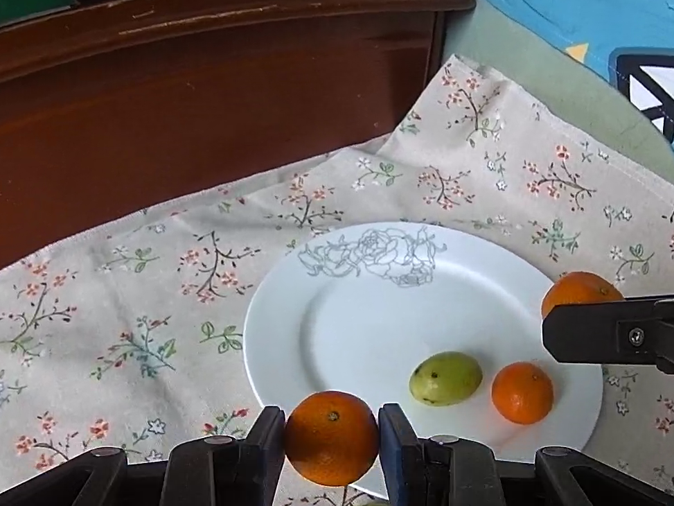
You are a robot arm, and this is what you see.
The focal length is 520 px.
Measured horizontally, which side edge of the photo is a shorter distance from the green fruit at (447, 378): right or left?
right

Where would the floral cloth at (109, 338) land, bottom or top, once the image is given a quarter-turn clockwise?
top

Working rightmost-first in the camera view, which should be grasped before the other, the green fruit at (447, 378) or the orange at (332, 438)?
the green fruit

